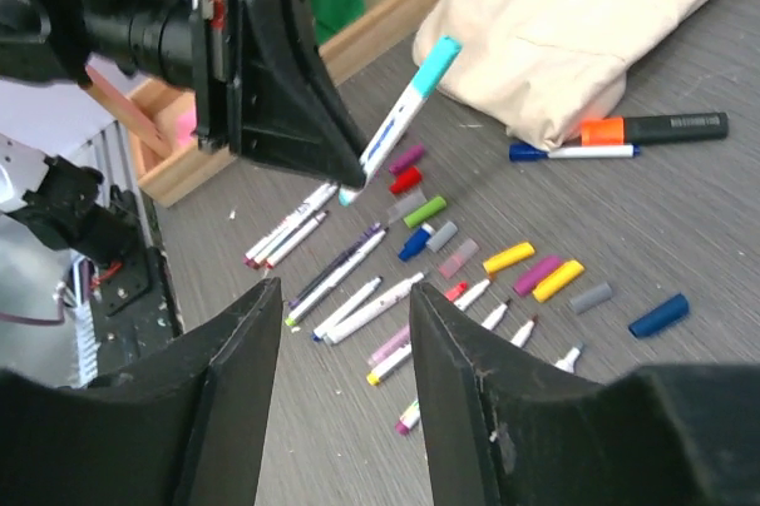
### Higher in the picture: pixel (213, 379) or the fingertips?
The fingertips

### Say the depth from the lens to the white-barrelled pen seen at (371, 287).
Roughly 45.0cm

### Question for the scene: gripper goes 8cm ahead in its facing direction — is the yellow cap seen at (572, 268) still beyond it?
Yes

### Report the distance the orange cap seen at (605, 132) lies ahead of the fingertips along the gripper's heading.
Roughly 25.2cm

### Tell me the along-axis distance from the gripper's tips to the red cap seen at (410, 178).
Roughly 27.3cm

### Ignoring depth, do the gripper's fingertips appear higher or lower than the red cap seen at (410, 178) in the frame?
Lower

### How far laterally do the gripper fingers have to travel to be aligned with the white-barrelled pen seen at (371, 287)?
2.0cm to the right

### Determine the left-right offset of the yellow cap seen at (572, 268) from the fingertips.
17.1cm to the right

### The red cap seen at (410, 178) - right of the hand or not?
Yes

